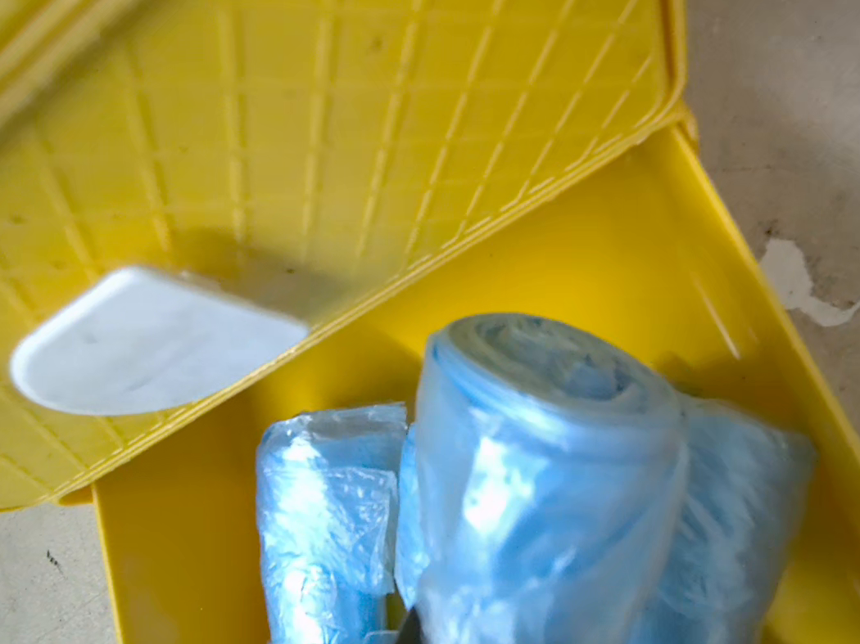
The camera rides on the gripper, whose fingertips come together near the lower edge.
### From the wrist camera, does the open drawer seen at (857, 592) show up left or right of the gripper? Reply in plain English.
It's right for the open drawer seen at (857, 592).

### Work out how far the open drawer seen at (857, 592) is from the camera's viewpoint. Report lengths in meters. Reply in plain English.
It's about 0.143 m away.

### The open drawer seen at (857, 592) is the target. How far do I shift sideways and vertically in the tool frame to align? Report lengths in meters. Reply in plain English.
Move 0.094 m right and 0.036 m down.

